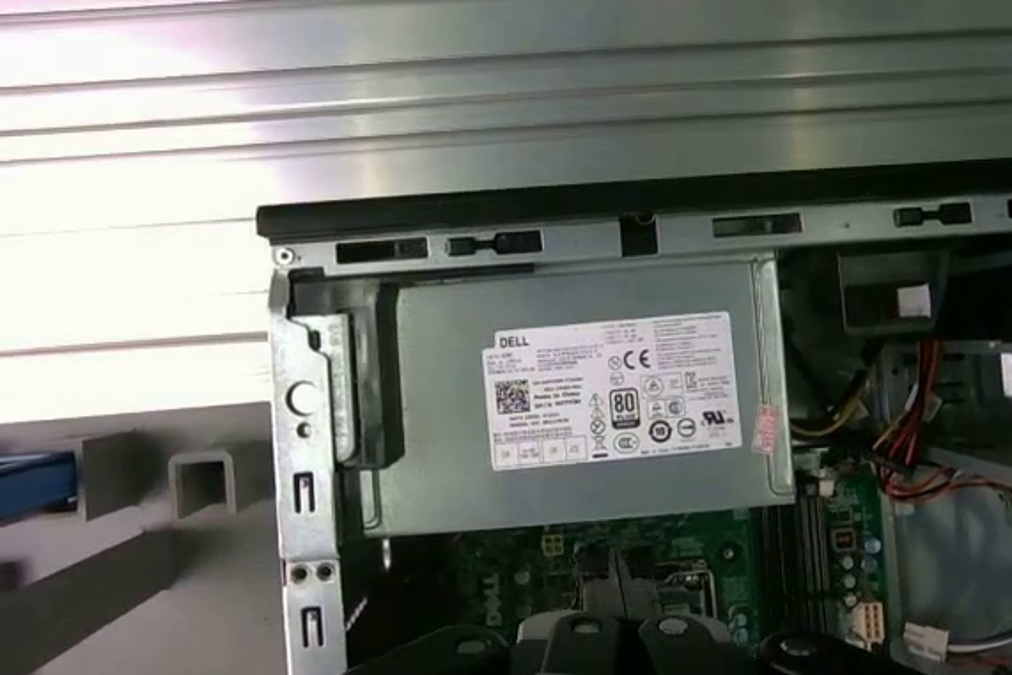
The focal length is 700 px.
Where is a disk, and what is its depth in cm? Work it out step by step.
Location: (34, 482)
Edges: (33, 455), (38, 513)
Span in pixels = sqrt((38 - 33)**2 + (513 - 455)**2) = 58 px
Real span ~ 2.6 cm
Distance from the camera = focal length * real span / span in pixels = 700 * 2.6 / 58 = 31.4 cm
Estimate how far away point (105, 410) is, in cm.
36.6
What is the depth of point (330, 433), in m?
0.199
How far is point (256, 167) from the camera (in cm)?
37.3
